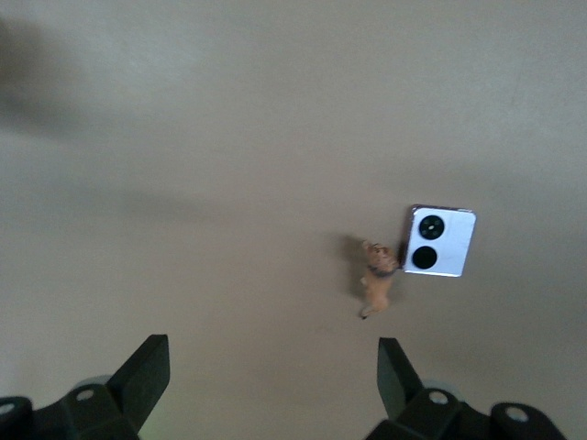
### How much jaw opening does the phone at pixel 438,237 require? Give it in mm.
Best guess: 78 millimetres.

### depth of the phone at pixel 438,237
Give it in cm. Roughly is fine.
Depth: 43 centimetres.

